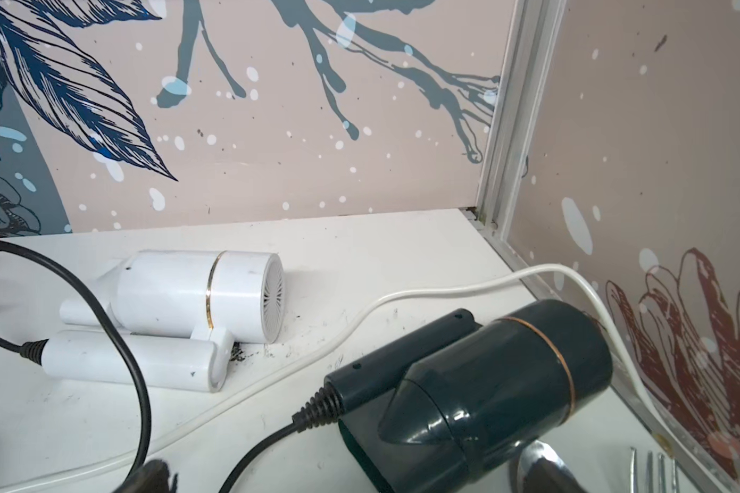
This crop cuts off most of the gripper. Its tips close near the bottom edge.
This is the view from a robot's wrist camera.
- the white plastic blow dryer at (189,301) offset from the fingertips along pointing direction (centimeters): 15.9
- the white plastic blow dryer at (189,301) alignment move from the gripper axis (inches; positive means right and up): (-4.6, -1.8)
